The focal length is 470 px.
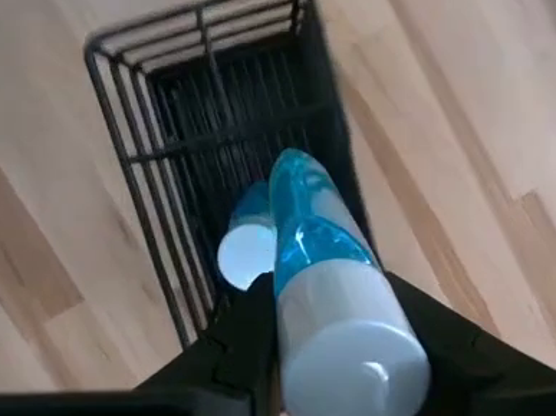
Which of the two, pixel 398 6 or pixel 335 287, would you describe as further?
pixel 398 6

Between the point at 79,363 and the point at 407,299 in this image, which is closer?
the point at 407,299

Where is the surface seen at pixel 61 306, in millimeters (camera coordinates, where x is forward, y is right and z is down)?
(258, -119, 54)

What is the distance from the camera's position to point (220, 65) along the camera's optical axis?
226 millimetres

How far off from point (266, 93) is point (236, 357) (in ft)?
0.591

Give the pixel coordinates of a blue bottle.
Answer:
[240,251]

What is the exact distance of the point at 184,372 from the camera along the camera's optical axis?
0.062m

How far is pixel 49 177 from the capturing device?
0.247 meters

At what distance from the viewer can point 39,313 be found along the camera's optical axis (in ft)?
0.848

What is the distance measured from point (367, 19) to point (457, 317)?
7.54 inches

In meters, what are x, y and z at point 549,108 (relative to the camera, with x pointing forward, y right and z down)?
(0.237, 0.141, -0.052)

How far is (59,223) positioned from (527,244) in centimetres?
25.3

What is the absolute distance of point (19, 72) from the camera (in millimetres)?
239

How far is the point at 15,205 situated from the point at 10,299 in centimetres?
5.2

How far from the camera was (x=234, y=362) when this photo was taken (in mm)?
64

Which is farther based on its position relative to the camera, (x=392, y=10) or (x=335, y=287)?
(x=392, y=10)

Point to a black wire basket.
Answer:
[210, 111]

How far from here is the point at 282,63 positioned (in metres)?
0.227

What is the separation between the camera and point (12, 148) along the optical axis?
0.804ft
